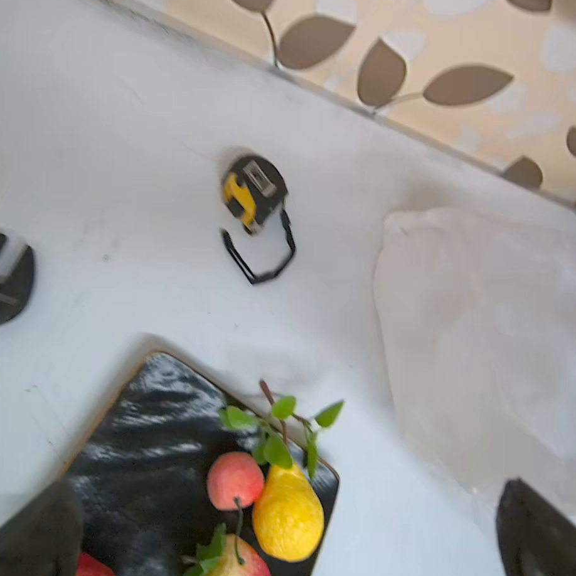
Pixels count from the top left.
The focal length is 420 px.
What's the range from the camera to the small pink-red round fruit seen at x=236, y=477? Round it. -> 31 centimetres
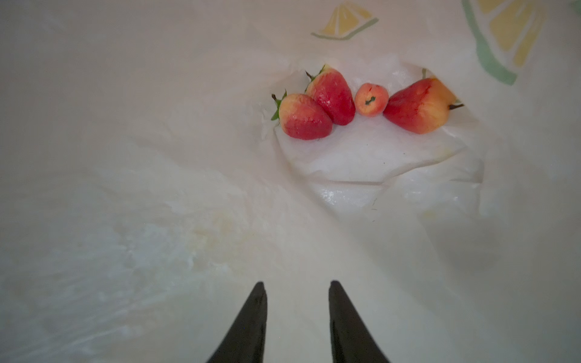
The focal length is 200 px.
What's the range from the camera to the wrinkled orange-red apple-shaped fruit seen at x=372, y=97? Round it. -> 24 centimetres
